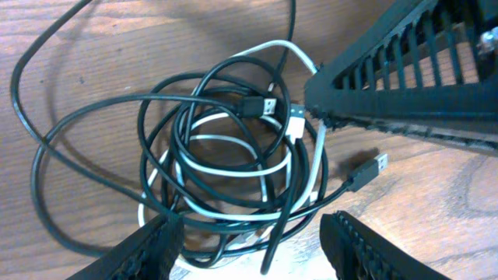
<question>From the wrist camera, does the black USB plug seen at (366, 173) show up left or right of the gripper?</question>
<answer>Going by the photo, right.</answer>
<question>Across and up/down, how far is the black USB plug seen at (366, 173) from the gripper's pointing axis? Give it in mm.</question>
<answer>Move the gripper 85 millimeters right and 31 millimeters down.</answer>
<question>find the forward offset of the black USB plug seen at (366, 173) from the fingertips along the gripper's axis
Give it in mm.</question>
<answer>85 millimeters from the fingertips.</answer>
